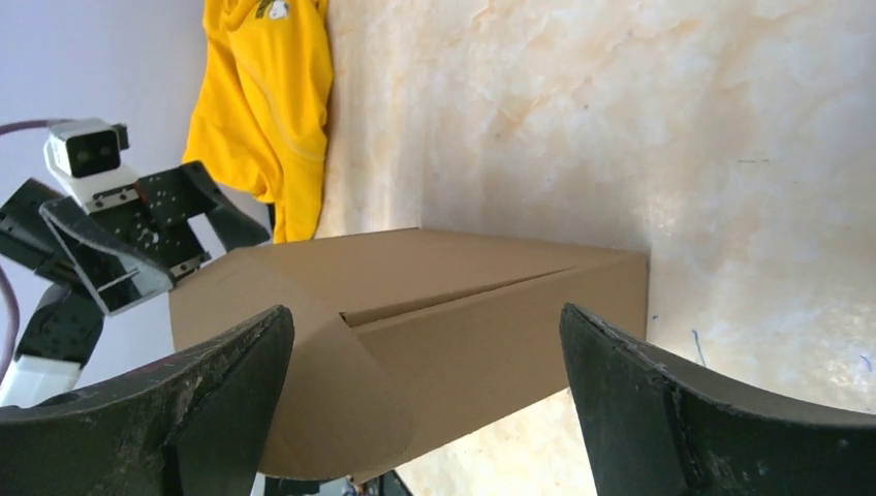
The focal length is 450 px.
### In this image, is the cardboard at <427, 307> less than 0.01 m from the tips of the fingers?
no

